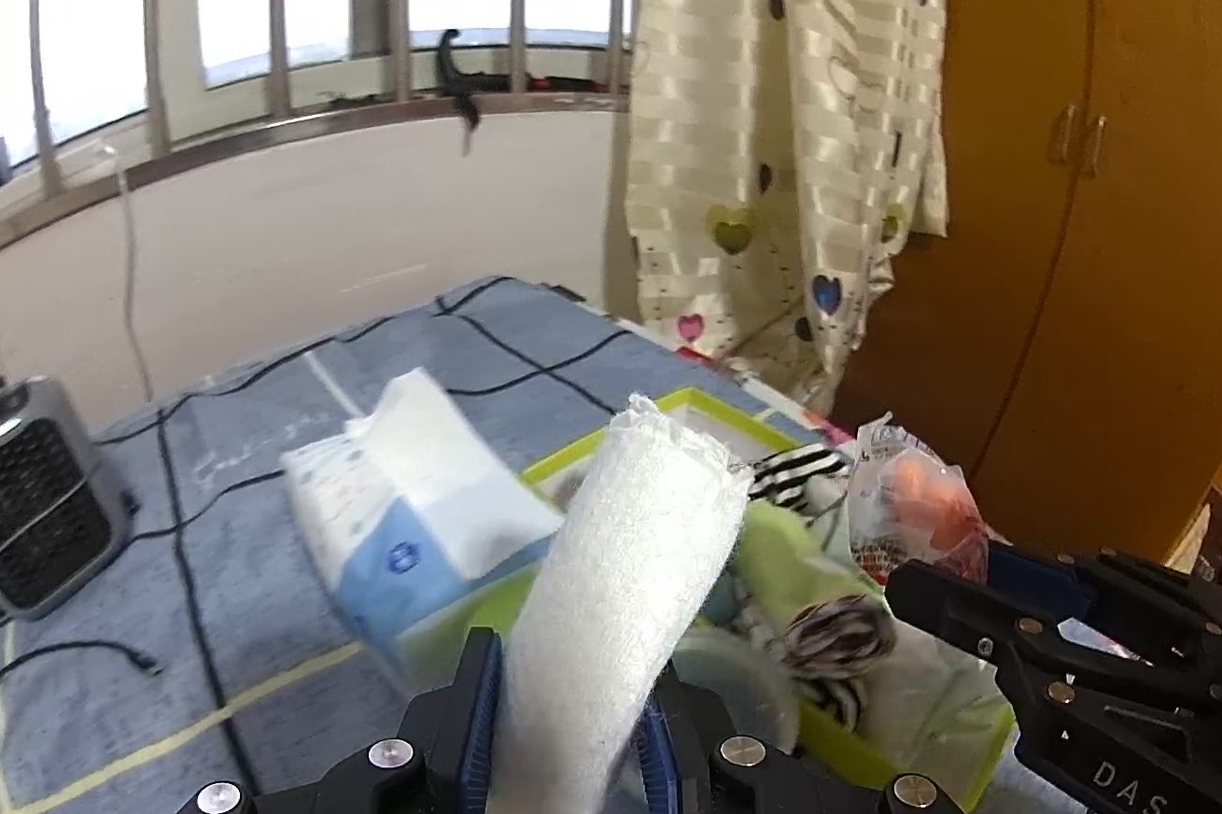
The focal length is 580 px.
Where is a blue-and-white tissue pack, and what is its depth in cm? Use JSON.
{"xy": [422, 504], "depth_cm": 23.6}
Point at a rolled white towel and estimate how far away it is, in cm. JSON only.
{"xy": [618, 607], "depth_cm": 9.6}
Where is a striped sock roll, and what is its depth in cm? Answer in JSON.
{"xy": [833, 639], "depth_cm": 19.8}
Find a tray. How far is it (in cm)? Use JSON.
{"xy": [917, 756], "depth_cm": 19.9}
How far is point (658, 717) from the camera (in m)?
0.09
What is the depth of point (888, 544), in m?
0.15
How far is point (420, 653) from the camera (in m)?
0.21
